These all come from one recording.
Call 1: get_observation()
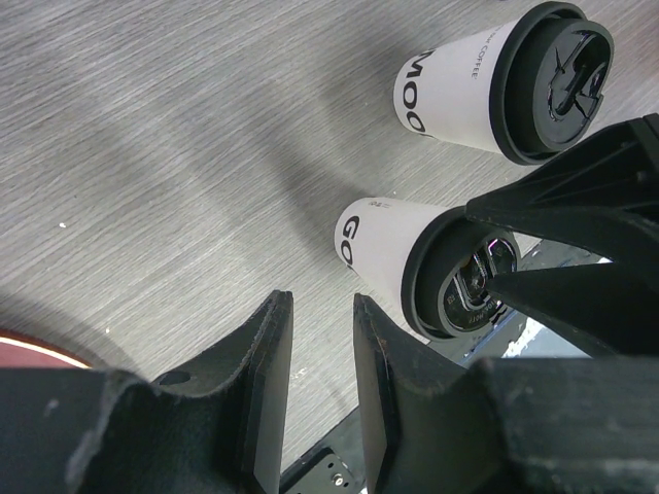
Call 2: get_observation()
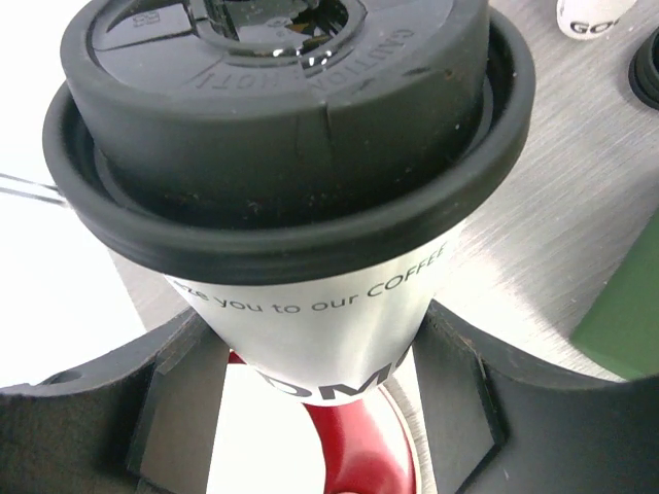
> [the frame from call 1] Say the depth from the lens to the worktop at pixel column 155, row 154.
244 mm.
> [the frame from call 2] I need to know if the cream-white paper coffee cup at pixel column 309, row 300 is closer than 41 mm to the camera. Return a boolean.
False
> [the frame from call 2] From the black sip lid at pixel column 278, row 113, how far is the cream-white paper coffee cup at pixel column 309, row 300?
32 mm.
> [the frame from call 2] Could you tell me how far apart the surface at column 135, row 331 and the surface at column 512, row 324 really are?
495 mm.
